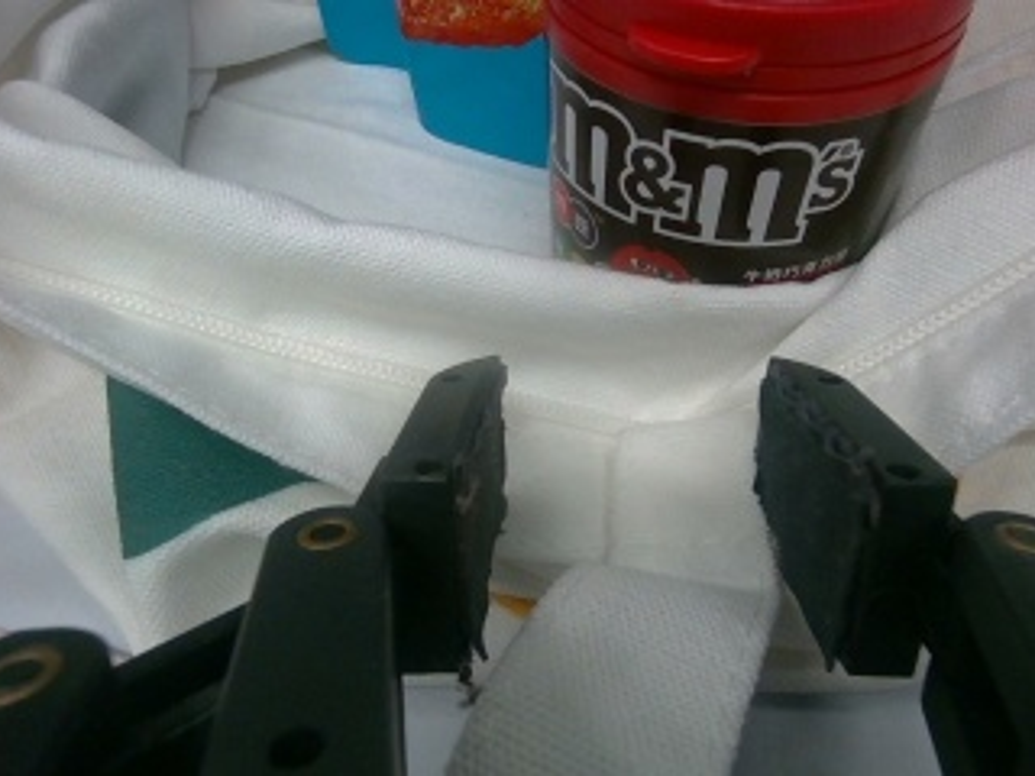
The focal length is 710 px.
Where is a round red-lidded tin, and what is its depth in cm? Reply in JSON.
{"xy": [742, 105], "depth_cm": 9.1}
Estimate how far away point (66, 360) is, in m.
0.129
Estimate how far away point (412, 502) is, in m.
0.069
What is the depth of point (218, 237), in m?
0.107
